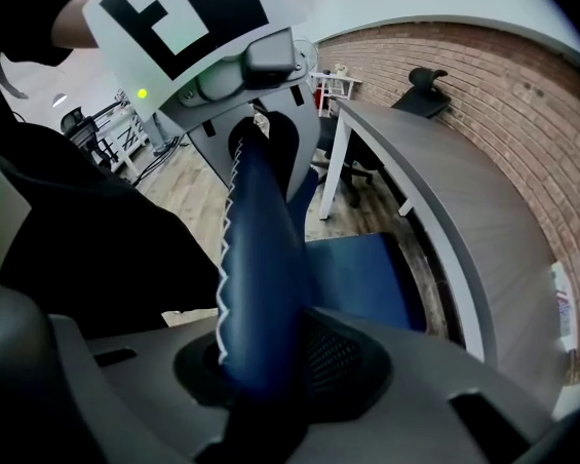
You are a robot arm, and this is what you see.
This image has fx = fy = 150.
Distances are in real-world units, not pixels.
Any idea how far the spot at pixel (x=342, y=191) is from the spot at pixel (x=272, y=104)? Tell me briefly.
About 49.8in, straight-line.
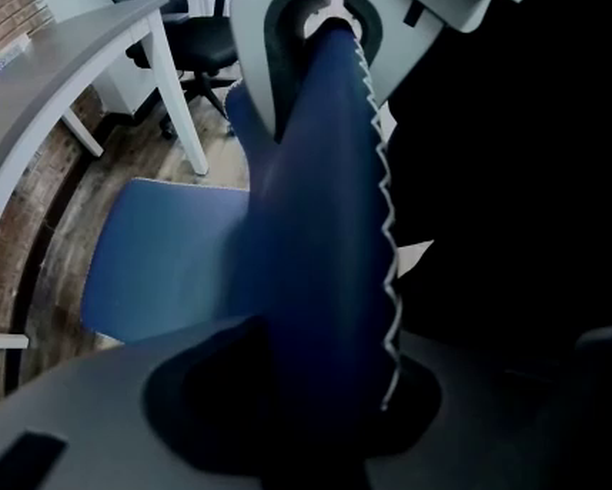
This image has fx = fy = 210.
Any idea how far the spot at pixel (x=323, y=70) is from the spot at pixel (x=394, y=83)? Tell me briefly.
About 1.5in, straight-line.
